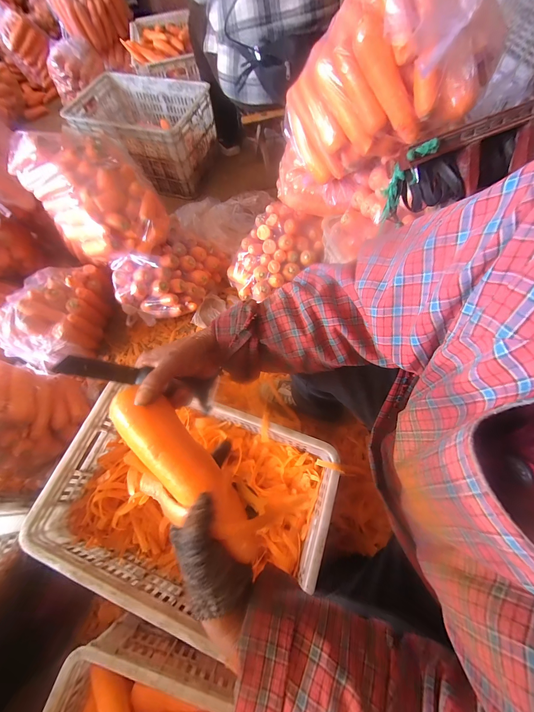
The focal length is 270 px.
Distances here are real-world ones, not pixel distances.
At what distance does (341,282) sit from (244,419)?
0.341 m

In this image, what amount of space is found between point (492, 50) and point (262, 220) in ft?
1.874

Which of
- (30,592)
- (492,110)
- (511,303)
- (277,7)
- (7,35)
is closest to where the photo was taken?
(511,303)

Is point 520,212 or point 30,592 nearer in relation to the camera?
point 520,212

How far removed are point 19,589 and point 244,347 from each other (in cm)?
75.7

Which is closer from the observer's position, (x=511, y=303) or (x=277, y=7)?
(x=511, y=303)

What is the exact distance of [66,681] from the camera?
391 millimetres

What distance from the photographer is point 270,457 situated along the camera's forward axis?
626 mm

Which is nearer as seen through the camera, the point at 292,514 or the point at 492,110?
the point at 292,514

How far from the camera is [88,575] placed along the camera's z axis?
455 mm

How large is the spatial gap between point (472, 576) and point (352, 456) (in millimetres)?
537

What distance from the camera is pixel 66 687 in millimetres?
390

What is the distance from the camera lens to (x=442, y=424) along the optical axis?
0.722 ft

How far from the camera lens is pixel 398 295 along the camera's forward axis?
24.8cm

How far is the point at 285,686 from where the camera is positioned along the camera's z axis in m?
0.209

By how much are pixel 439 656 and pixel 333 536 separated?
415 millimetres

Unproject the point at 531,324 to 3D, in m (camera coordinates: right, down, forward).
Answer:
(0.146, -0.017, 0.151)

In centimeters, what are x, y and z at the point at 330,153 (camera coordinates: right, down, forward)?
(12.9, -41.4, 55.9)

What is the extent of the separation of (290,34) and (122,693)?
5.228 ft

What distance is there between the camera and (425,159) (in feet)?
1.374

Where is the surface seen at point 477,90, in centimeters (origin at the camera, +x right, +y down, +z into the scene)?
(33.3, -41.9, 43.1)

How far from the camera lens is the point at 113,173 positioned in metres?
0.714

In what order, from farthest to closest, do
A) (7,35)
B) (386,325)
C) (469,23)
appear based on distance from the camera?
(7,35) > (469,23) > (386,325)
